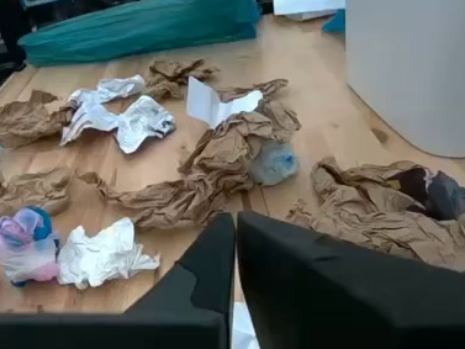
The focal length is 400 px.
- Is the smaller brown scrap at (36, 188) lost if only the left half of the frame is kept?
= no
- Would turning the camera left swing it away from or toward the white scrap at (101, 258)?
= toward
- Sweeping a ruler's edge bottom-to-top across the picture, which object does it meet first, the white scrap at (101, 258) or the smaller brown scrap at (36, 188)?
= the white scrap
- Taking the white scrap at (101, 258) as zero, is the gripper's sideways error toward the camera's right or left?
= right
